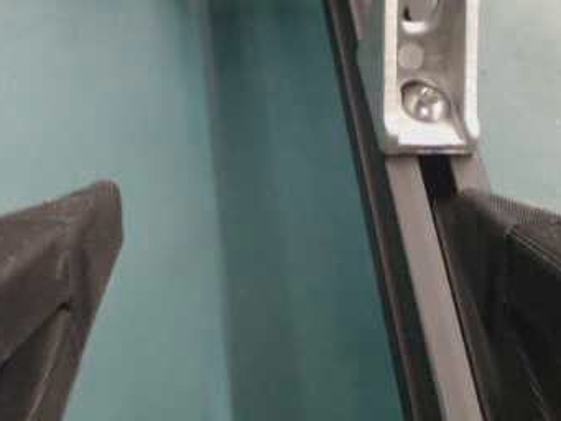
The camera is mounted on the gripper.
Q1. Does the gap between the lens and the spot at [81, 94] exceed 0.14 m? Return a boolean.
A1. True

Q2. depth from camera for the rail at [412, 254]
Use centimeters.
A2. 18.4 cm

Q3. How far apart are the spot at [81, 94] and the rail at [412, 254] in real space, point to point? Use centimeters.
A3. 10.1 cm

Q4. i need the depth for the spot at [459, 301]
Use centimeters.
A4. 18.1 cm

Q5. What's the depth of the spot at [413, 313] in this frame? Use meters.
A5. 0.179 m

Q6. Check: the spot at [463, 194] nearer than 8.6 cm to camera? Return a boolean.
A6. False

